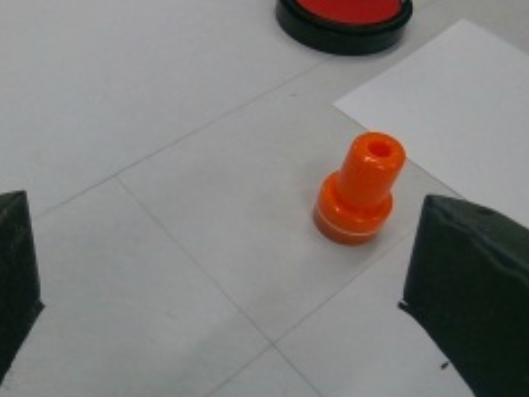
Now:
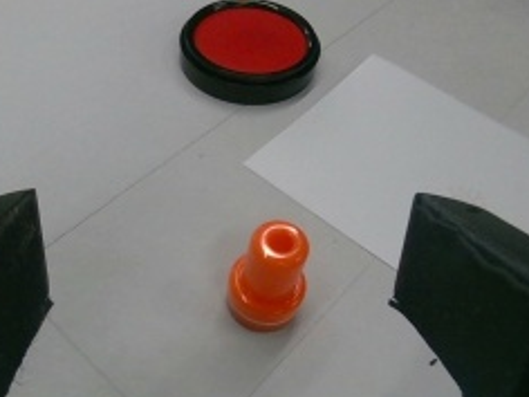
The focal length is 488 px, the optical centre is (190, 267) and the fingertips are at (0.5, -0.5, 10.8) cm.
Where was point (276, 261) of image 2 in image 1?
[375, 165]
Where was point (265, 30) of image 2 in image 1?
out of view
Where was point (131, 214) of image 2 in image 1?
[225, 136]
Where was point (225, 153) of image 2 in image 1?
[315, 94]
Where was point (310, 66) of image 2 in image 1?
[403, 21]
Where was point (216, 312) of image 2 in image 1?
[303, 225]
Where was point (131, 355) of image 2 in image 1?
[223, 251]
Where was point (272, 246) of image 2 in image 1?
[372, 152]
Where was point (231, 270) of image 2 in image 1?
[322, 185]
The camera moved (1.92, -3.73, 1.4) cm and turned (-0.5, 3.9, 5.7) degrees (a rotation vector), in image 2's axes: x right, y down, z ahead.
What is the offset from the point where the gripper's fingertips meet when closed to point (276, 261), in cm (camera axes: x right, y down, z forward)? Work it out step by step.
In image 1: (375, 165)
Lens distortion: small
Without the rotation = (375, 165) rotated by (0.5, -3.9, -5.7) degrees = (327, 147)
Parallax in y = 147 - 261 = -114 px
Pixels from centre = 147 - 267 = -120 px
Depth = (focal length · move down - pixels from centre · move ahead) / parallax = (488 · (-3.73) - (-120) · 1.4) / (-114) = (-1820.24 - (-168)) / (-114) = -1652.24 / (-114) = 14.5 cm
Right of the camera = (x - centre x) · depth / focal length = (276 - 190) · 14.5 / 488 = 2.6 cm
Down from the camera = (y - centre y) · depth / focal length = (261 - 267) · 14.5 / 488 = -0.2 cm
From the fingertips = (right, down, depth) - fingertips = (2.6, -0.2, 14.5) - (0.5, -0.5, 10.8) = (2.1, 0.3, 3.7) cm
Between the fingers? no
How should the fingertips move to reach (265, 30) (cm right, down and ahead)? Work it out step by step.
In image 1: out of view, so can't triangulate
Depth ≈ 24.2 cm
Right of the camera = (x - centre x) · depth / focal length = (265 - 190) · 24.2 / 488 = 3.7 cm
Down from the camera = (y - centre y) · depth / focal length = (30 - 267) · 24.2 / 488 = -11.8 cm
From the fingertips = (right, down, depth) - fingertips = (3.7, -11.8, 24.2) - (0.5, -0.5, 10.8) = (3.2, -11.3, 13.4) cm
Between the fingers? no
